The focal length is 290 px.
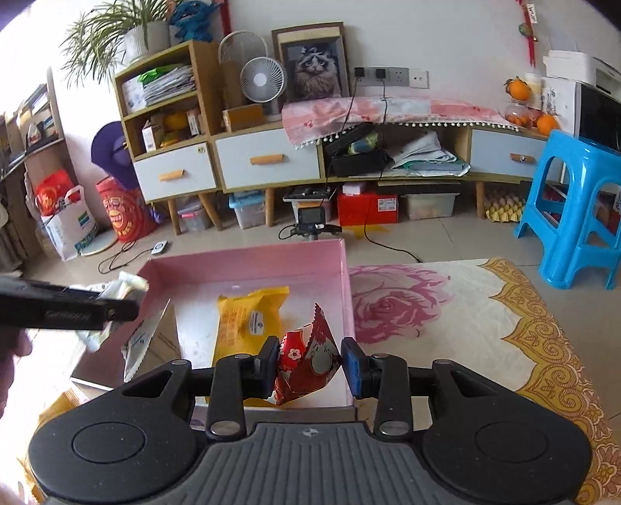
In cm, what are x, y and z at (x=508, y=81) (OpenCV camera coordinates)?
(86.4, -85.0, 82.8)

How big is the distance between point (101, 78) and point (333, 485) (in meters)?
1.623

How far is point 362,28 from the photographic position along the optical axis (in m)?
0.845

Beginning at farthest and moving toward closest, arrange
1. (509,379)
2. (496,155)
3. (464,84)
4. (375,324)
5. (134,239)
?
(134,239) → (464,84) → (496,155) → (375,324) → (509,379)

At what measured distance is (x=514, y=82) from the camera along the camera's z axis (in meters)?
0.799

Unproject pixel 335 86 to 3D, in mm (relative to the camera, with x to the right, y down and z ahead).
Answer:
(94, -770, 1002)

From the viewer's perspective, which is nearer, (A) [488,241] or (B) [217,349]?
(B) [217,349]

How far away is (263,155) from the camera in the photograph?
958 mm

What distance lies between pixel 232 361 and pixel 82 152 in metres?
1.911

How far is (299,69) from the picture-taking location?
3.149ft

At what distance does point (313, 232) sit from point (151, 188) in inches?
28.83

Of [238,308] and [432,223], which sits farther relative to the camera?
[432,223]

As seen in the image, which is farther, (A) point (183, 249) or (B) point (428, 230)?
(A) point (183, 249)

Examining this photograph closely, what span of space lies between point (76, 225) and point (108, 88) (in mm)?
786

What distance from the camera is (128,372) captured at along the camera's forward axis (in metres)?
0.181

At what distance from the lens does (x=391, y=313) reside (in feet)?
0.913

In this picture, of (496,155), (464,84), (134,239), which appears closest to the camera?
(496,155)

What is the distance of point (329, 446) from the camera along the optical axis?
51 millimetres

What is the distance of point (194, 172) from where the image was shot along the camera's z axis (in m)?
1.002

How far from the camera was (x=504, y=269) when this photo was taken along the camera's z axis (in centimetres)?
31.0

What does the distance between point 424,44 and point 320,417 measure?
1.336 meters

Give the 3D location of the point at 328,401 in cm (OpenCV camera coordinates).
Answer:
(1.2, 9.6, 20.4)

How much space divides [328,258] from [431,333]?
0.140 m
